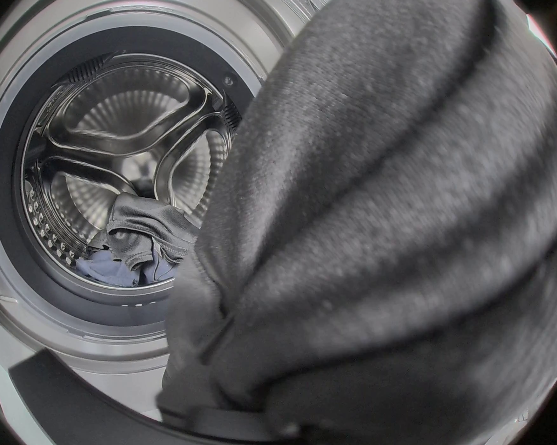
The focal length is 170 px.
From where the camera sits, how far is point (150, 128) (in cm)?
25.9

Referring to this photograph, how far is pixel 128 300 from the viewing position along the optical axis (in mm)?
152

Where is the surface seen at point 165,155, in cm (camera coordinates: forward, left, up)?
(29.7, 24.6, 14.7)

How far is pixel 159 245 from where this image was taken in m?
0.194

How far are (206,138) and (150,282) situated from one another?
36.5 cm

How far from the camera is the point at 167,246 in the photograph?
195 millimetres

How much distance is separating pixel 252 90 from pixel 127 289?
287 mm

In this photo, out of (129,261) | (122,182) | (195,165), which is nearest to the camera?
(129,261)

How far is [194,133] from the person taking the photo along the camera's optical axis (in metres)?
0.344

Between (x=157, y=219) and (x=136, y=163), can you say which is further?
(x=136, y=163)

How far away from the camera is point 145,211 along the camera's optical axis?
0.197 metres

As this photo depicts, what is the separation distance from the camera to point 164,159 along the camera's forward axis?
0.300 meters

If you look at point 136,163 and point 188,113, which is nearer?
point 136,163

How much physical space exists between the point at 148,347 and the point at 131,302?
0.062 m

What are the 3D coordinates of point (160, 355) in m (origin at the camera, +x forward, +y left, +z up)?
(0.154, 0.159, -0.186)

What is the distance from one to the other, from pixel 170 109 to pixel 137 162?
0.141 meters

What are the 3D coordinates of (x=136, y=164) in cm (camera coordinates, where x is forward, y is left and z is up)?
(26.3, 29.8, 12.2)

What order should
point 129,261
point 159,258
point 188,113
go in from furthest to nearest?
point 188,113 > point 159,258 > point 129,261

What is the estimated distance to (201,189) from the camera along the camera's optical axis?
1.382ft

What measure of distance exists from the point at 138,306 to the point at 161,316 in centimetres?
3.5

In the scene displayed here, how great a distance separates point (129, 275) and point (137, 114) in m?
0.315

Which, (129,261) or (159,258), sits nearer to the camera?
(129,261)

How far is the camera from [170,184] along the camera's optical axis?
33.3 cm
